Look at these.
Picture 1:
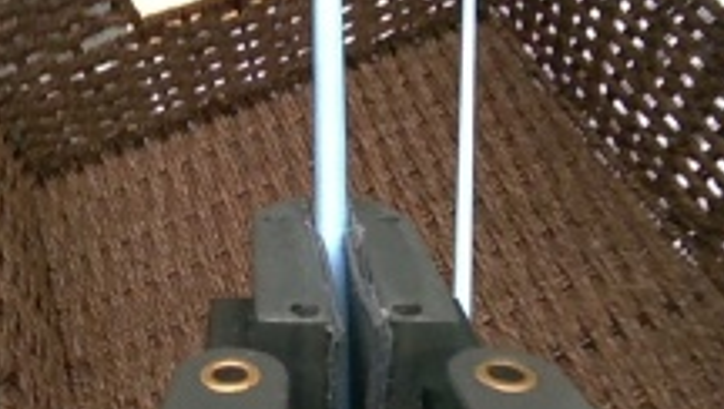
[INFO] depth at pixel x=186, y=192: 13.4 inches
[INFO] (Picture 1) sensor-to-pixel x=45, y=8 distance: 11.3 inches
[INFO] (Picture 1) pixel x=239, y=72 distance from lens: 14.0 inches
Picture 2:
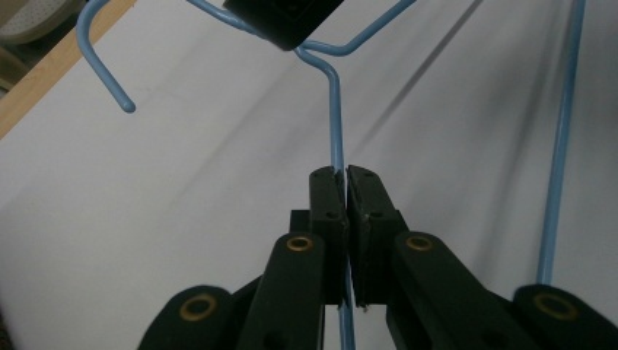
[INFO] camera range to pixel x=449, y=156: 6.2 inches
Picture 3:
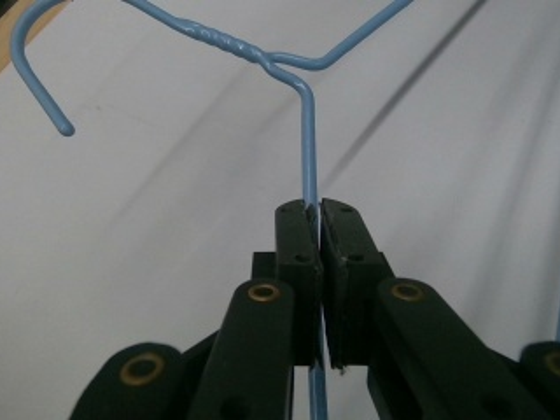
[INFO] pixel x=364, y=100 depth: 7.1 inches
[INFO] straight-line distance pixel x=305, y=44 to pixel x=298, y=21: 0.7 inches
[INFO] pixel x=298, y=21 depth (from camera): 8.2 inches
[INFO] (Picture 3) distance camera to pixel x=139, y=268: 7.0 inches
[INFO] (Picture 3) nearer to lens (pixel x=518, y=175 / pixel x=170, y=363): Pixel x=170, y=363
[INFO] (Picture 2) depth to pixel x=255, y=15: 3.5 inches
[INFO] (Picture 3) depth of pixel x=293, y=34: 8.1 inches
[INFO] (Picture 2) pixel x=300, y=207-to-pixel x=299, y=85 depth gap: 1.2 inches
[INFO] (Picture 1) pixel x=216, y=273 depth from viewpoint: 12.4 inches
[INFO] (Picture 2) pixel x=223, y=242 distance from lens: 6.9 inches
